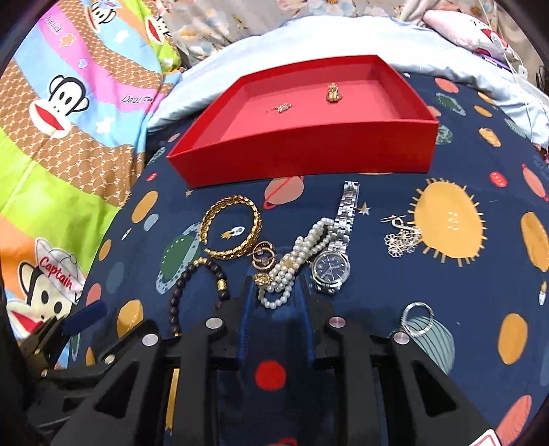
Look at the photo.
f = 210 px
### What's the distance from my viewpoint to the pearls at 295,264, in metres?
About 0.131 metres

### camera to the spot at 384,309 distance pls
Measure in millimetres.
About 108 millimetres

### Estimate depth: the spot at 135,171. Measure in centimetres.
About 37.5 centimetres

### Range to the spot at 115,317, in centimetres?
About 16.6 centimetres

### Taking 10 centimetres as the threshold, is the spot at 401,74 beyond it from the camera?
Yes

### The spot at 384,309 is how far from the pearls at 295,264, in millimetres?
About 62 millimetres

